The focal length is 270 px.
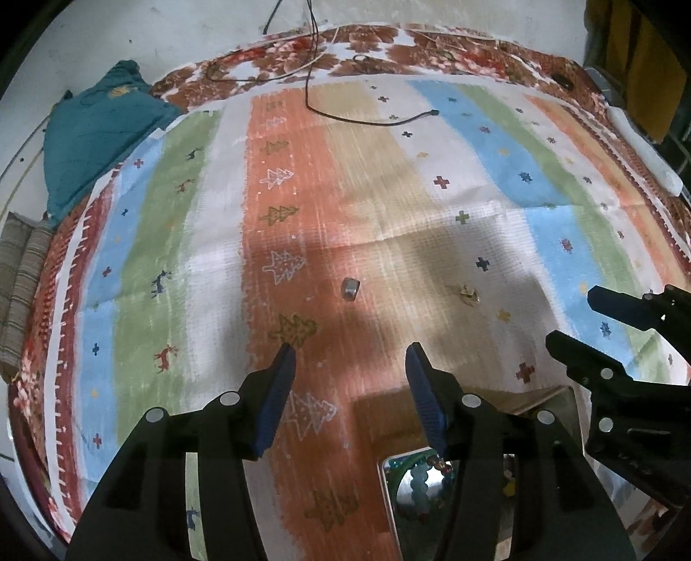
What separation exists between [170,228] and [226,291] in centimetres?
13.6

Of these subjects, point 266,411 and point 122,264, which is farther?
point 122,264

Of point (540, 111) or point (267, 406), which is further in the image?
point (540, 111)

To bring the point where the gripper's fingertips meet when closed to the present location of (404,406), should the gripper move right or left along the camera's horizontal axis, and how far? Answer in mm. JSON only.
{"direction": "right", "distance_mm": 42}

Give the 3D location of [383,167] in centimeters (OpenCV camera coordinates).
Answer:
(4.1, -14.3, 30.0)

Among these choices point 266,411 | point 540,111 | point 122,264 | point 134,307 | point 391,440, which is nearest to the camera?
point 266,411

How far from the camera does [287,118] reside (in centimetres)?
35.7

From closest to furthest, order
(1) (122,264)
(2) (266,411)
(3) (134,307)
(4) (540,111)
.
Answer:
(2) (266,411) < (3) (134,307) < (1) (122,264) < (4) (540,111)

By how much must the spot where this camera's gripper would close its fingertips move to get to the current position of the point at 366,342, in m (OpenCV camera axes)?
(0.013, 0.012, 0.081)

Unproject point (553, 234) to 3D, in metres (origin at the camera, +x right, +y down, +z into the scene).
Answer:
(0.250, -0.062, 0.250)

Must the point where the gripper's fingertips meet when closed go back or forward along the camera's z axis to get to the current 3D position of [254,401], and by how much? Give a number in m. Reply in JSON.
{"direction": "back", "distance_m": 0.053}

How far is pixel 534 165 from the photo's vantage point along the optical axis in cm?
30.8

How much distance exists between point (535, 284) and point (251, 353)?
0.918 feet

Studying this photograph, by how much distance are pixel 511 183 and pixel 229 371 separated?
1.268 feet

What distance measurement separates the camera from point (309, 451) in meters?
0.17

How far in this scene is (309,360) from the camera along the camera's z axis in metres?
0.20

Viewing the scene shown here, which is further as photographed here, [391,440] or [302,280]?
[302,280]

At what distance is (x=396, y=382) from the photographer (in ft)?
0.65

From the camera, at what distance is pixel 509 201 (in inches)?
10.68

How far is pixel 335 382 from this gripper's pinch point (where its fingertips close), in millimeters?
77

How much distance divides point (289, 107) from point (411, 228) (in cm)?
31.8

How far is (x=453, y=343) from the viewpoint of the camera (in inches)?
8.28

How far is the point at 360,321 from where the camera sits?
0.22m

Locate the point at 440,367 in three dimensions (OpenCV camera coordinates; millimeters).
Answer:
(74, 68, 201)

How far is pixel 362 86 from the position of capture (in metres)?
0.41

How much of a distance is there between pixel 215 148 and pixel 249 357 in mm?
329
